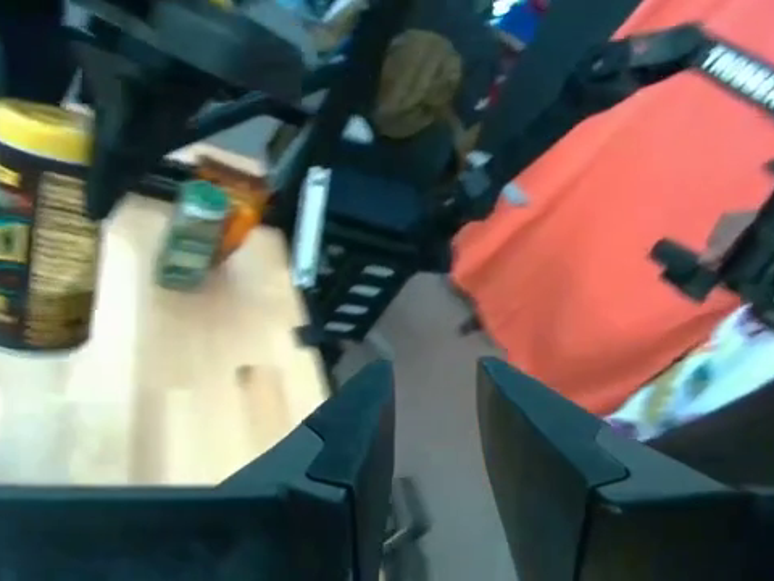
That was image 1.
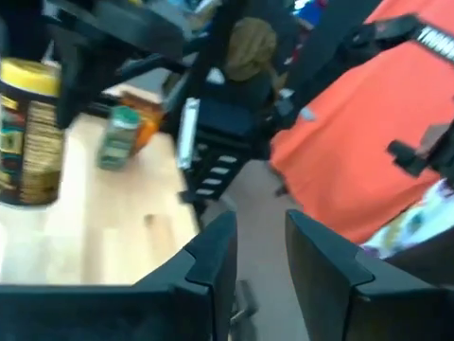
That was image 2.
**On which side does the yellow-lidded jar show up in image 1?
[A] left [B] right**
[A]

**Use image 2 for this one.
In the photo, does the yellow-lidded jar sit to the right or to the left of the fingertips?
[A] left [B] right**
[A]

